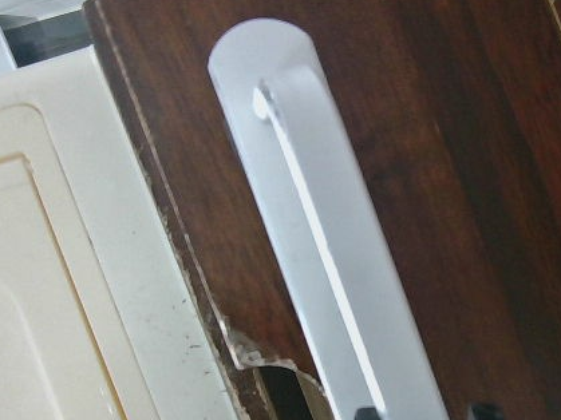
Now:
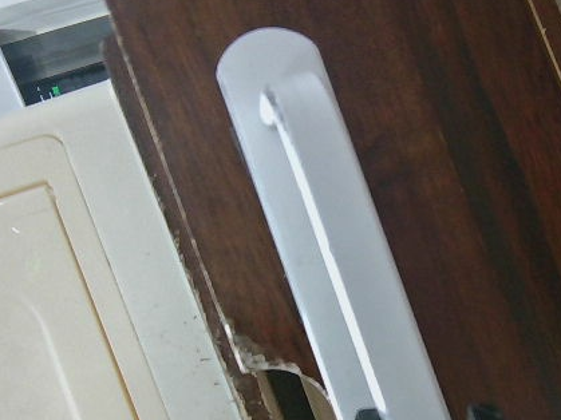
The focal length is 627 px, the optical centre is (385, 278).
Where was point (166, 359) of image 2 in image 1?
[153, 345]
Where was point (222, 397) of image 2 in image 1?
[214, 387]
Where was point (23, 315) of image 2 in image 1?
out of view
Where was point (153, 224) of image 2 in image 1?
[138, 200]
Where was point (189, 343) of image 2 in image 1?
[178, 328]
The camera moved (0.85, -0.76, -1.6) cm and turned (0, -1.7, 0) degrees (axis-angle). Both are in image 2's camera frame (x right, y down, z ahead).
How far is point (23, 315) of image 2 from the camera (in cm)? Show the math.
Same point in image 1: out of view, so can't triangulate
Depth by eye ≈ 26.2 cm
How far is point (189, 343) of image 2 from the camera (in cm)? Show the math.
Same point in image 1: (178, 328)
Lens distortion: small
With the camera's turn undone = (178, 328) rotated by (0, 1.7, 0) degrees = (198, 328)
Disparity in y = 328 − 343 = -15 px
Pixels from centre = 328 − 278 = 50 px
Depth = (focal length × move down − pixels from centre × move ahead) / disparity = (627 × (-0.76) − 50 × (-1.6)) / (-15) = (-476.52 − (-80)) / (-15) = -396.52 / (-15) = 26.4 cm
